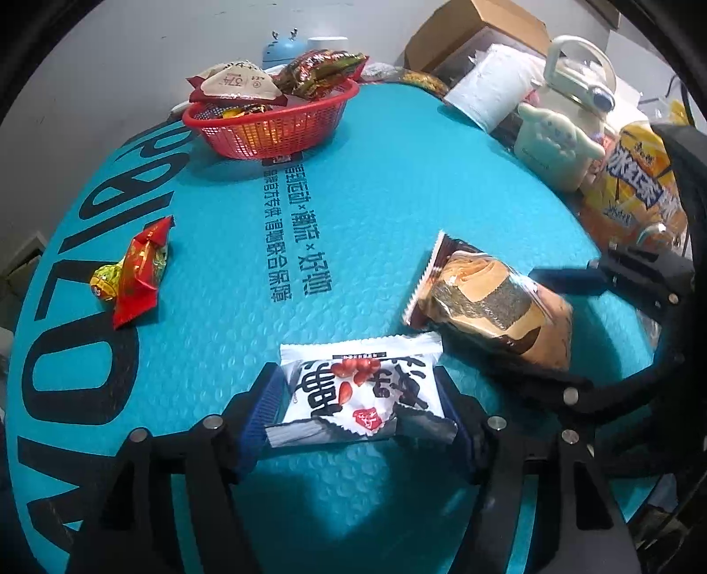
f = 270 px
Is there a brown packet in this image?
Yes
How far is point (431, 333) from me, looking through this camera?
~13.0 centimeters
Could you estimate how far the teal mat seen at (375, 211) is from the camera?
~18.2 centimeters
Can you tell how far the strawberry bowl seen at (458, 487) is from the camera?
This photo doesn't show any strawberry bowl.
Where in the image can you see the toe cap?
I can't find the toe cap in this picture.
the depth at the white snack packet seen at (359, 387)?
~10.4 centimeters
